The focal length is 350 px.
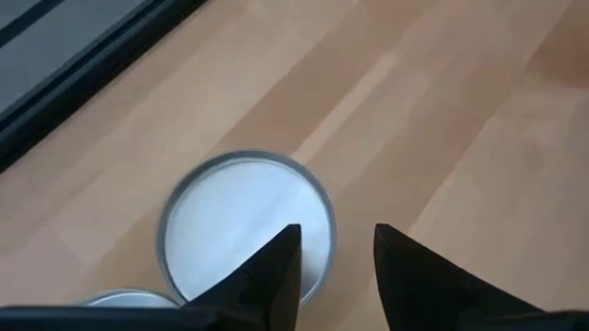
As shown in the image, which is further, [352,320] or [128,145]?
[128,145]

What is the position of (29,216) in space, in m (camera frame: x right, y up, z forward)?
(-0.179, -0.035, 0.234)

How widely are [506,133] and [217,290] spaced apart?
254mm

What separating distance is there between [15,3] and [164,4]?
4.947 feet

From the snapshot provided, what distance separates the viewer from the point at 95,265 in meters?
0.222

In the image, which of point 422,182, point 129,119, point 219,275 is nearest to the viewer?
point 219,275

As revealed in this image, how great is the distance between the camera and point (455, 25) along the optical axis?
28.3 cm

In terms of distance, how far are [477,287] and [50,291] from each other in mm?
250

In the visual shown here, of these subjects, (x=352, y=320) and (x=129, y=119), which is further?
(x=129, y=119)

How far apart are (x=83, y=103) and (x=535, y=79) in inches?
13.60

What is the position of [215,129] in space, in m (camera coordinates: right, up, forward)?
(-0.057, 0.026, 0.254)

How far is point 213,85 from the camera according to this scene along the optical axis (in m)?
0.267

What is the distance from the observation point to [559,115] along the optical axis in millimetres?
252

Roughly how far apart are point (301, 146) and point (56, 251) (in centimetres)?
17.6

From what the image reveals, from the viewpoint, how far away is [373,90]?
0.263 m

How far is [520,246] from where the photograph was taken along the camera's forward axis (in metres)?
0.219

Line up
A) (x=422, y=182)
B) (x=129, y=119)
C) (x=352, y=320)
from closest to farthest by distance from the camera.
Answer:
(x=352, y=320) < (x=422, y=182) < (x=129, y=119)

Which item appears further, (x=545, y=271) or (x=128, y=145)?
(x=128, y=145)

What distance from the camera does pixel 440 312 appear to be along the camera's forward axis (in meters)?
0.062

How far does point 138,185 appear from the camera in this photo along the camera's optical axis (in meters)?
0.240

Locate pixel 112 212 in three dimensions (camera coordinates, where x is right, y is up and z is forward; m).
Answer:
(-0.123, -0.032, 0.234)

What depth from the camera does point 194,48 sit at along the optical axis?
279 mm

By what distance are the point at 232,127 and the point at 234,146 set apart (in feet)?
0.050
